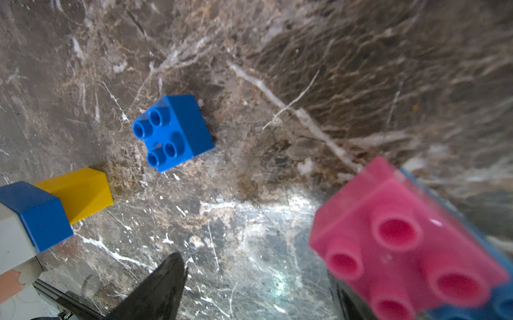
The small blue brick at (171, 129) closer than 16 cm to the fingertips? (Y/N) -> Y.
